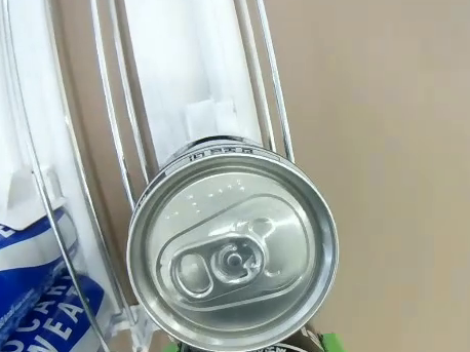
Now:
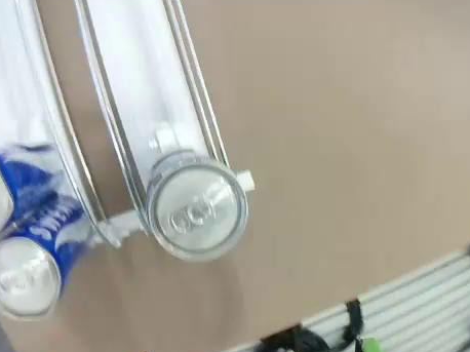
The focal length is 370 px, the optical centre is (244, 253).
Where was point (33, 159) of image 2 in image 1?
[17, 256]
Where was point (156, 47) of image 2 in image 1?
[218, 78]
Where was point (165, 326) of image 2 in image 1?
out of view
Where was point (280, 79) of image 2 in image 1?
[385, 143]
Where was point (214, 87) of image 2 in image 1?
[295, 145]
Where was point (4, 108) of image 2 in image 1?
[2, 142]
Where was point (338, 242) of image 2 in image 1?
[414, 351]
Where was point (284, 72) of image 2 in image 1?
[391, 133]
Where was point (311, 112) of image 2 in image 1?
[416, 192]
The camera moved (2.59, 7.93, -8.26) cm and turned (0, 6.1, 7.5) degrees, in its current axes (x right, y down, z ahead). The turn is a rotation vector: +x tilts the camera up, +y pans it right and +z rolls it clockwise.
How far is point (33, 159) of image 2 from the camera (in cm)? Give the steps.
Same point in image 1: (17, 256)
Lens distortion: too large to triangulate
Depth ~ 21.8 cm
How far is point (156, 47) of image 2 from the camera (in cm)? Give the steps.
Same point in image 1: (218, 78)
Lens distortion: too large to triangulate
Depth ~ 28.4 cm
